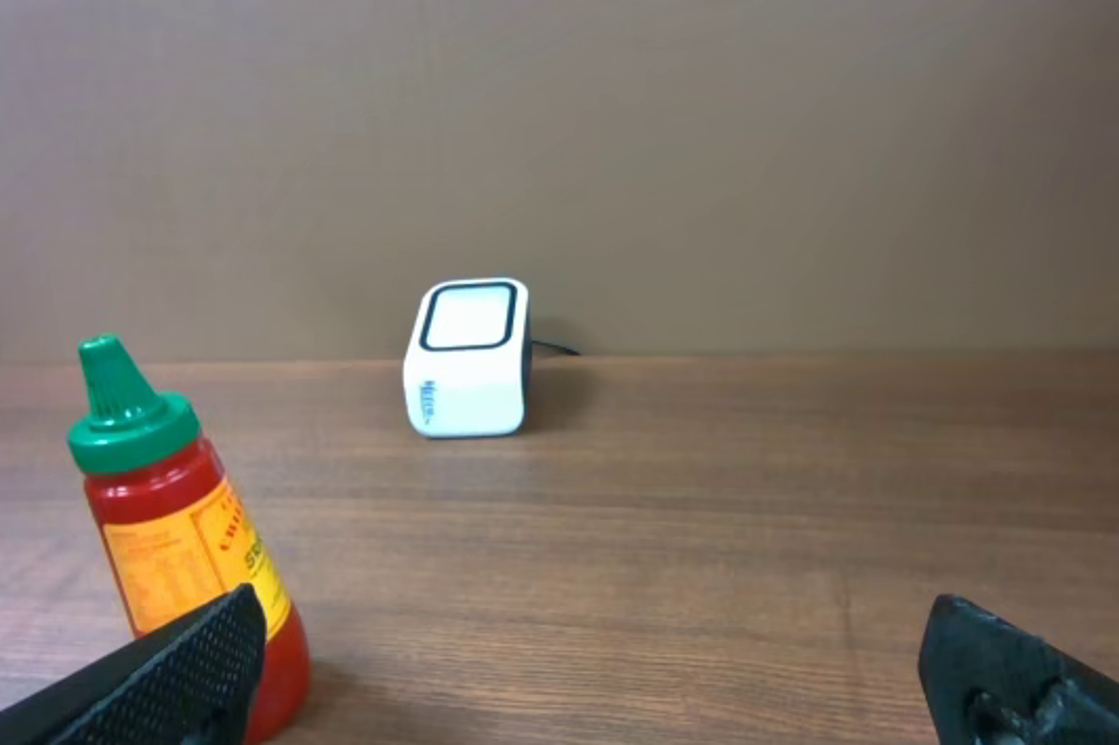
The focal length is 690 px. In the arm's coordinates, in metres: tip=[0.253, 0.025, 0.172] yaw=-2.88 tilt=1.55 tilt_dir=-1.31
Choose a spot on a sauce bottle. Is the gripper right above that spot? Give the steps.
Sauce bottle: pixel (186, 550)
Where the gripper would land: below the image
Gap right in the image: about -0.165 m
Gap up in the image: about 0.135 m
Image right, in the arm's axes = (cos(yaw), sin(yaw)) = (cos(-2.88), sin(-2.88)) = (-0.966, -0.259)
Image up, in the arm's axes = (-sin(yaw), cos(yaw)) = (0.259, -0.966)
Move = gap right * image right + gap up * image up = -0.165 * (-0.966, -0.259) + 0.135 * (0.259, -0.966) = (0.194, -0.088) m
Target = tip + move = (0.253, 0.025) + (0.194, -0.088) = (0.447, -0.063) m
Distance to move = sqrt(0.194^2 + (-0.088)^2) = 0.213 m
Lined up (within 0.02 m)? 0.213 >= 0.02, so no
